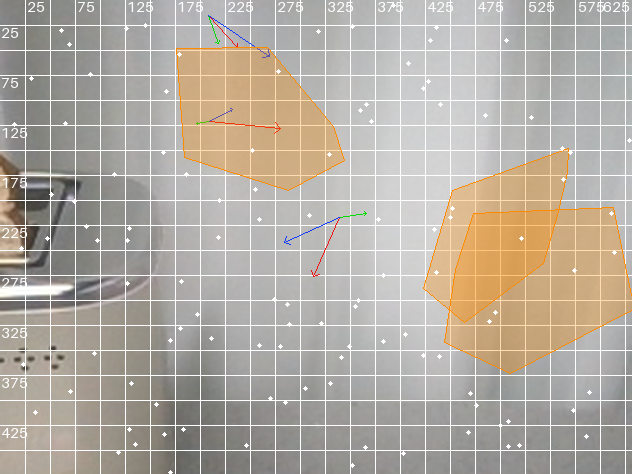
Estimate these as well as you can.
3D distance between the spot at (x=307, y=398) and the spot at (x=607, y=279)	23 cm
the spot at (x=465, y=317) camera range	64 cm
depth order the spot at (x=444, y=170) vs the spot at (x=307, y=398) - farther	the spot at (x=307, y=398)
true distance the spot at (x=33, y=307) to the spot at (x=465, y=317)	33 cm
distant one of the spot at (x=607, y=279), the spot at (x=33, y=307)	the spot at (x=607, y=279)
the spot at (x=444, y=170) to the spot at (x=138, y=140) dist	21 cm
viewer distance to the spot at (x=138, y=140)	63 cm
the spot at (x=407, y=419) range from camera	64 cm
